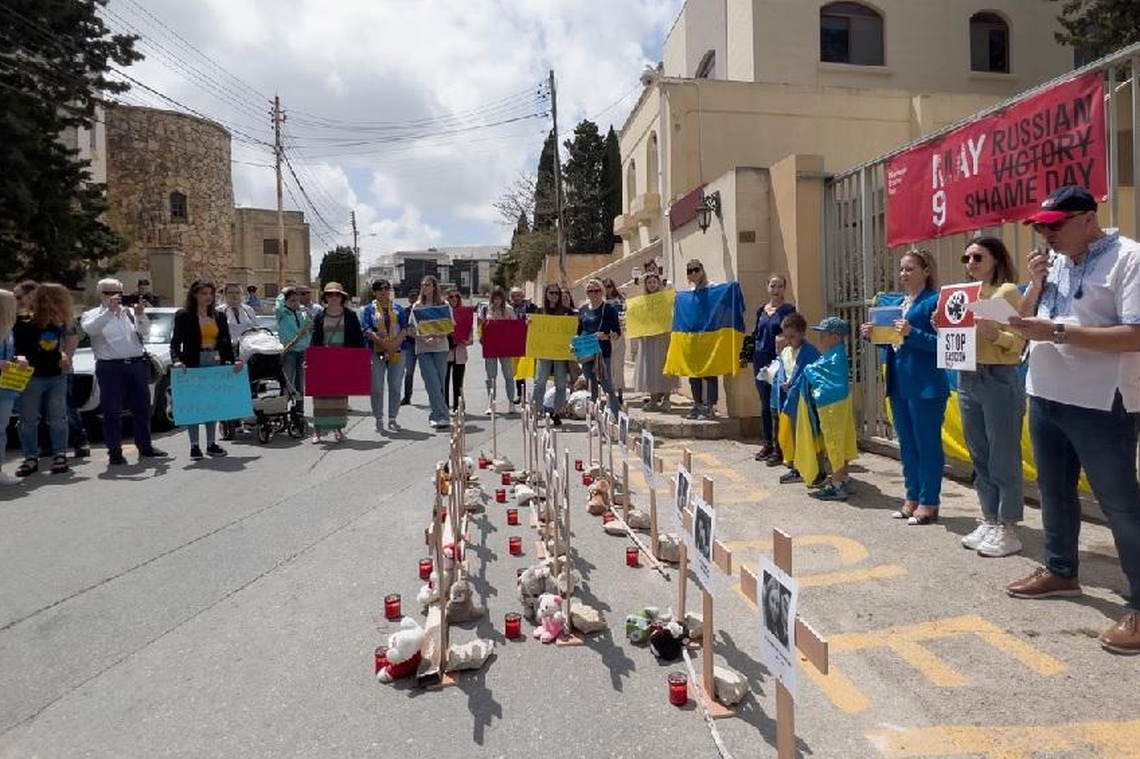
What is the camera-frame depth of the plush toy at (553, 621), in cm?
354.9
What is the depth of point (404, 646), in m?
3.137
